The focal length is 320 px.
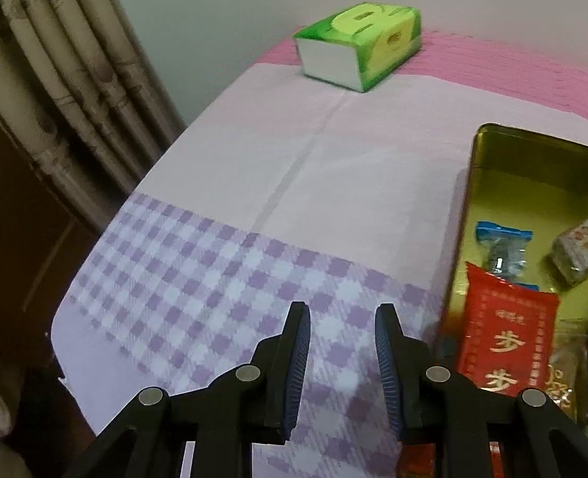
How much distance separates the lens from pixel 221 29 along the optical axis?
21.99 inches

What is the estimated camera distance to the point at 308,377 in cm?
17.7

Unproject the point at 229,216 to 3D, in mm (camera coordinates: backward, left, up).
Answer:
(-263, 54, 18)

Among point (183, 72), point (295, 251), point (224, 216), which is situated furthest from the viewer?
point (183, 72)

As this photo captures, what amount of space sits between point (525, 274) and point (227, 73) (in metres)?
0.710

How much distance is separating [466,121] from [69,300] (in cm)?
42.8

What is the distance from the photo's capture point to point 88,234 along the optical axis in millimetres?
863

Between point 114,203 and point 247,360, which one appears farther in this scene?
point 114,203

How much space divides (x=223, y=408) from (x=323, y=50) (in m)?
0.341

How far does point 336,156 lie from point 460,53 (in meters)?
0.241

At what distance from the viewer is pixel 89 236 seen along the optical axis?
0.877 meters

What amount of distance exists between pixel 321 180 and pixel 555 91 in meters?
0.297

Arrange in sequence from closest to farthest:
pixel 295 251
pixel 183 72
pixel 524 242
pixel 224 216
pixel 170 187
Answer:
pixel 524 242, pixel 295 251, pixel 224 216, pixel 170 187, pixel 183 72

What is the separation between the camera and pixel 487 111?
25.6 cm

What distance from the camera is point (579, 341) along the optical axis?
118 mm

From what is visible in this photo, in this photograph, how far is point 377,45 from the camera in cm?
28.4

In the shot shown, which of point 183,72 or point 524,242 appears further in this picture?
point 183,72

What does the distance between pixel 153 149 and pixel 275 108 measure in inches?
27.16

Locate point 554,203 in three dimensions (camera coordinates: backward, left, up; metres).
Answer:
(-0.187, -0.197, 0.026)

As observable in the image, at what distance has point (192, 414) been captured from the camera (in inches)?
2.72

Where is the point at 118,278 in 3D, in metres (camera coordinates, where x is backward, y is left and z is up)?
(-0.263, 0.161, -0.037)

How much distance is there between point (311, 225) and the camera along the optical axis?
23.6 centimetres

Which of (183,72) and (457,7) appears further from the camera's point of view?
(183,72)
